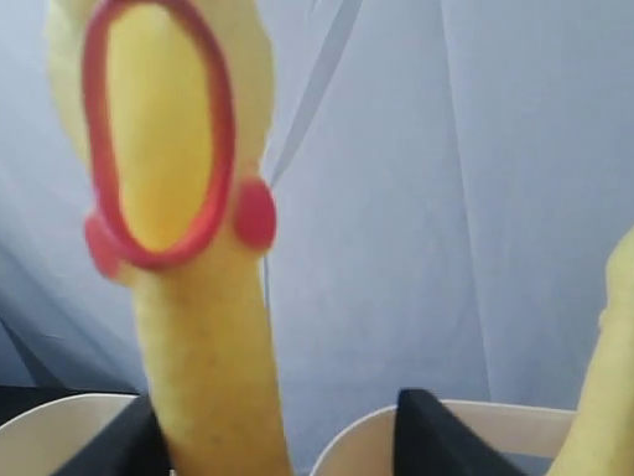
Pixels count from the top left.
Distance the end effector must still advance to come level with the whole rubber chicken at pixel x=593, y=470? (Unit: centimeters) about 8.3 centimetres
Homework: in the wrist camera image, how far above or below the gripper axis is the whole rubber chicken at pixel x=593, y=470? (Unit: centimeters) down: 7.5 centimetres
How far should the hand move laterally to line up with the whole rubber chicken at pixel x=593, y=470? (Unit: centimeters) right: 11.5 centimetres
